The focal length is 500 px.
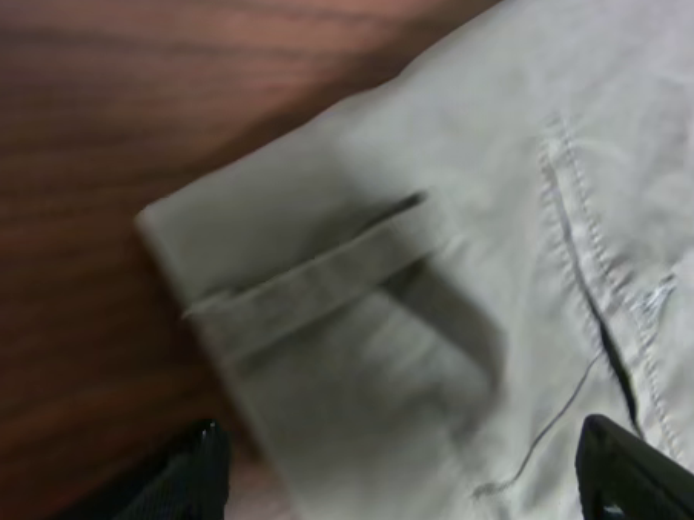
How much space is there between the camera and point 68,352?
92 millimetres

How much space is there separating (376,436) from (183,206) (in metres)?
0.07

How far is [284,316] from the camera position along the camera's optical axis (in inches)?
4.33

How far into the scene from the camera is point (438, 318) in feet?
0.42

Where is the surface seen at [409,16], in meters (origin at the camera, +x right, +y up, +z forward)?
(0.018, 0.069, 0.139)

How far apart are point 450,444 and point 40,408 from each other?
0.09 meters

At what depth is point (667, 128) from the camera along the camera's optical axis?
194mm

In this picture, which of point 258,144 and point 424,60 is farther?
point 424,60

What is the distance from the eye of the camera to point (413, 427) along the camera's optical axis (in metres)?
0.12

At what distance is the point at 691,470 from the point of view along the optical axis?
0.18 metres

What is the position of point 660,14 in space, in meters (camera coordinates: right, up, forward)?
(0.136, 0.107, 0.204)

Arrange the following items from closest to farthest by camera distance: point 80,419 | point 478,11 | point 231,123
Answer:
point 80,419 → point 231,123 → point 478,11

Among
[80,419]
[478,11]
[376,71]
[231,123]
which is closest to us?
[80,419]

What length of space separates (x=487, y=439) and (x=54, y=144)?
4.73 inches

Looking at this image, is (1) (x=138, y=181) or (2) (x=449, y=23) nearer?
(1) (x=138, y=181)

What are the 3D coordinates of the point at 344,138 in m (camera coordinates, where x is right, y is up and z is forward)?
(0.000, 0.030, 0.123)

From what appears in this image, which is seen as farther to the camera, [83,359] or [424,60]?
[424,60]

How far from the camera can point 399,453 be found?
0.396 ft

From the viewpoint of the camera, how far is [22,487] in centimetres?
8.7

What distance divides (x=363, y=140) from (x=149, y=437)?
0.08m

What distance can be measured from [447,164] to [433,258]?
2.8 cm

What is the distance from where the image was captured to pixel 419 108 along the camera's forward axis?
0.14 metres

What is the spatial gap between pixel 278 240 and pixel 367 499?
0.06 meters
